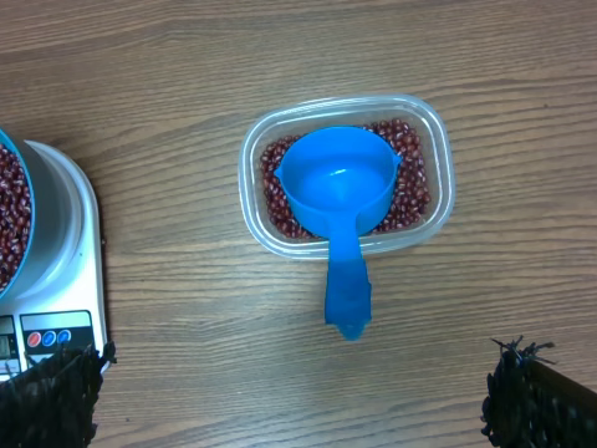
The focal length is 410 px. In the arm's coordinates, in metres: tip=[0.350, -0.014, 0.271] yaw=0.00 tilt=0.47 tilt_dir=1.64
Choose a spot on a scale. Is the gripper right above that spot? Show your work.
Scale: pixel (50, 317)
Spot straight below the gripper: (312, 271)
Error right in the image ≈ -0.239 m
Error up in the image ≈ -0.044 m
Image right, in the arm's axes = (cos(yaw), sin(yaw)) = (cos(0.00), sin(0.00)) = (1.000, 0.000)
Image up, in the arm's axes = (-sin(yaw), cos(yaw)) = (0.000, 1.000)
Move = error right * image right + error up * image up = -0.239 * (1.000, 0.000) + (-0.044) * (0.000, 1.000) = (-0.239, -0.044) m
Target = tip + move = (0.350, -0.014) + (-0.239, -0.044) = (0.111, -0.058) m
Length of the move = sqrt((-0.239)^2 + (-0.044)^2) = 0.243 m
Lined up (within 0.02 m)? 0.243 >= 0.02, so no
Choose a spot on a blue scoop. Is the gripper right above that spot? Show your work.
Blue scoop: pixel (337, 168)
Spot straight below the gripper: (312, 271)
Error right in the image ≈ 0.021 m
Error up in the image ≈ 0.088 m
Image right, in the arm's axes = (cos(yaw), sin(yaw)) = (cos(0.00), sin(0.00)) = (1.000, 0.000)
Image up, in the arm's axes = (-sin(yaw), cos(yaw)) = (0.000, 1.000)
Move = error right * image right + error up * image up = 0.021 * (1.000, 0.000) + 0.088 * (0.000, 1.000) = (0.021, 0.088) m
Target = tip + move = (0.350, -0.014) + (0.021, 0.088) = (0.371, 0.074) m
Length of the move = sqrt(0.021^2 + 0.088^2) = 0.090 m
Lined up (within 0.02 m)? 0.090 >= 0.02, so no
